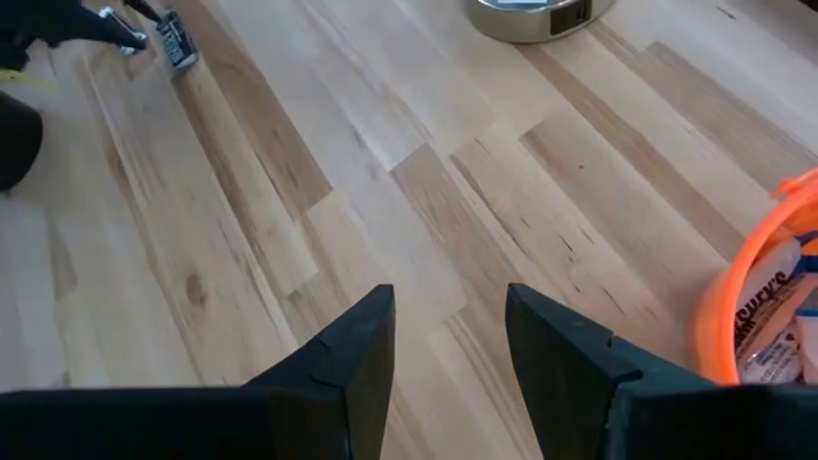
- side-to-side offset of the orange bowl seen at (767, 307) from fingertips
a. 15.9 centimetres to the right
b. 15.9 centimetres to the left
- a
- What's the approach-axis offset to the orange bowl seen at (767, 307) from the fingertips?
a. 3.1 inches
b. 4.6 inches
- a
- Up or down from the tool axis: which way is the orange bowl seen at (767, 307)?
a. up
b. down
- b
